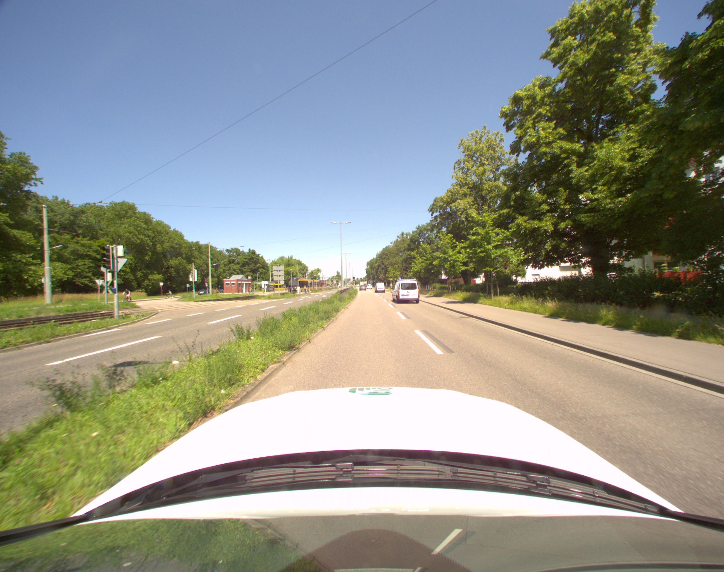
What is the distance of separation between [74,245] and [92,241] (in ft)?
20.6

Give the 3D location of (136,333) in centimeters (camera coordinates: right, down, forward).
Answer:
(-846, 178, 993)

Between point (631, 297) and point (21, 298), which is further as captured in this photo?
point (21, 298)

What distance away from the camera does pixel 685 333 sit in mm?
6272

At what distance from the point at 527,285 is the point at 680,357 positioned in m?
16.2

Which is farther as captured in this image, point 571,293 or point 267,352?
point 571,293

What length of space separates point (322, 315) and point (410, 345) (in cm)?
480

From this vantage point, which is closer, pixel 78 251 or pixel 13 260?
pixel 13 260

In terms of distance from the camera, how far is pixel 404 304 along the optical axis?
19.6 metres

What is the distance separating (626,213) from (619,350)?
1134 cm

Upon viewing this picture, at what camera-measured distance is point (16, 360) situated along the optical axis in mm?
6490

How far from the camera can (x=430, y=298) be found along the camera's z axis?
2452cm

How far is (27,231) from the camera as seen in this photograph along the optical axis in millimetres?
36798

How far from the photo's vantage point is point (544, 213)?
17216 millimetres

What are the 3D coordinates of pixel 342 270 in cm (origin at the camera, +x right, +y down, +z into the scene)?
(-288, -157, 3173)

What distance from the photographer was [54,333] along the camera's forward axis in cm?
931

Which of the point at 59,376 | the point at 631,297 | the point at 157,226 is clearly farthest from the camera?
the point at 157,226

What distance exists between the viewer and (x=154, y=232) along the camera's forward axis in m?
66.7

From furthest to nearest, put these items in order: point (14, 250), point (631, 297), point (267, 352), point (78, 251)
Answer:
point (78, 251) > point (14, 250) > point (631, 297) > point (267, 352)

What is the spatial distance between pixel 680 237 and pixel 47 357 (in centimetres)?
1932

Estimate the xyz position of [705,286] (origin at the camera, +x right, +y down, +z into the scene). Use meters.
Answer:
(11.46, 0.08, 9.17)

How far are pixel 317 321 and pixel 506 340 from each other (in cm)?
573

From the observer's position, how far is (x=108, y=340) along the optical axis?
28.4 feet
